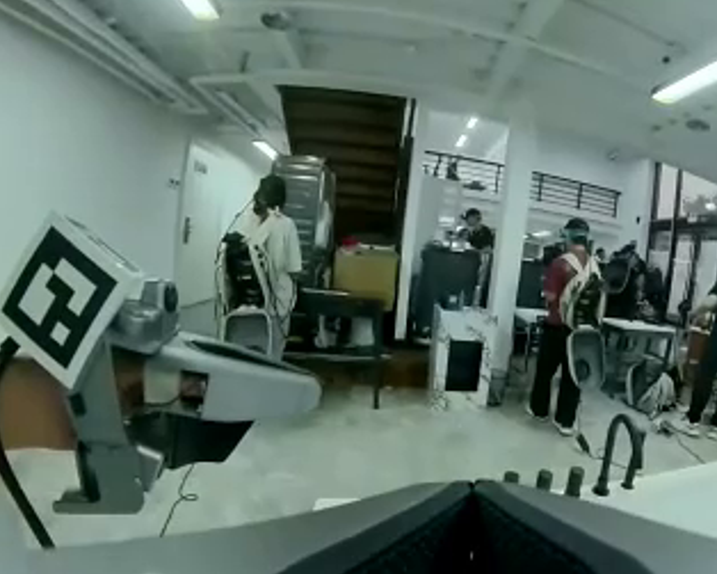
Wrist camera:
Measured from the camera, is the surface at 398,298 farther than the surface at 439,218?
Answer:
No
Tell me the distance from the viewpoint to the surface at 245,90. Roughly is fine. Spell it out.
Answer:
Eleven feet
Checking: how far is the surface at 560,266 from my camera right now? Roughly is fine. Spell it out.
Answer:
Seven feet
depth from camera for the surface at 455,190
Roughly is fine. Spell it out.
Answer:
Thirteen feet
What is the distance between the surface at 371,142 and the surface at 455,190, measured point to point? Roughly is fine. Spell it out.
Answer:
Four feet
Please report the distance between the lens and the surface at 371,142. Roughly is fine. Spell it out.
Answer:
Twelve feet
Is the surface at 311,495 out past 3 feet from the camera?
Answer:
Yes
